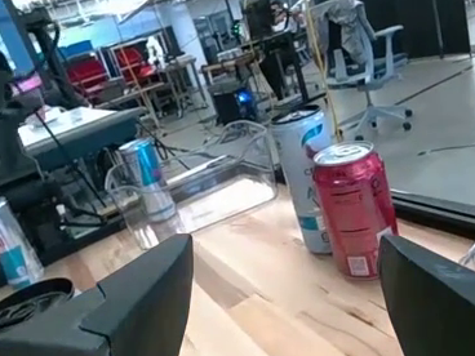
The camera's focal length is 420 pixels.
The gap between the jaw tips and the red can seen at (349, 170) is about twenty-six centimetres.
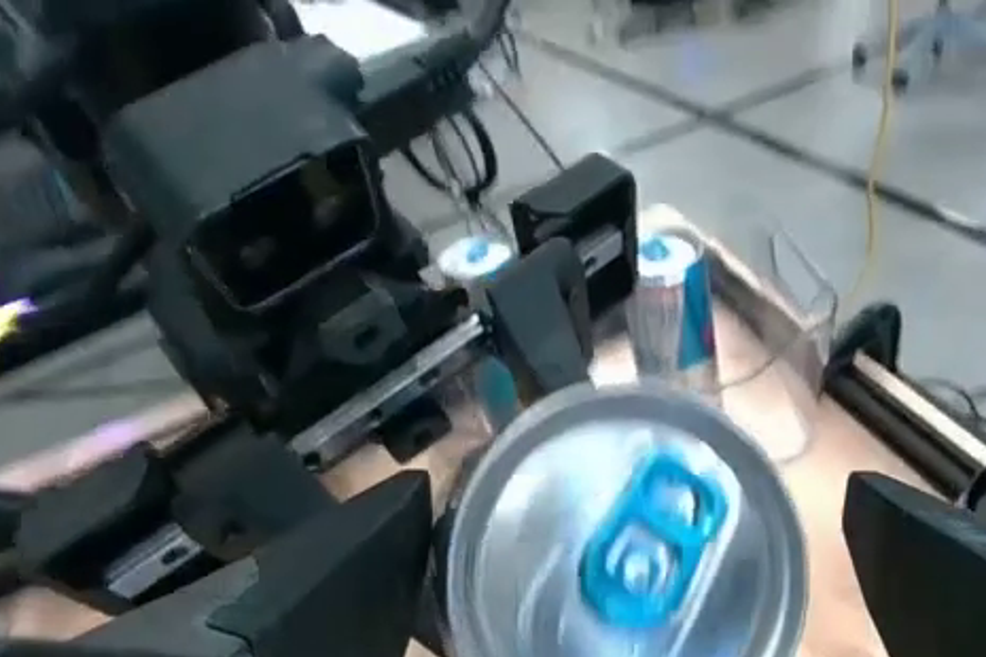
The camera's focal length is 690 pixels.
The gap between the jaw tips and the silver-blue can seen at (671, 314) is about twenty-nine centimetres.
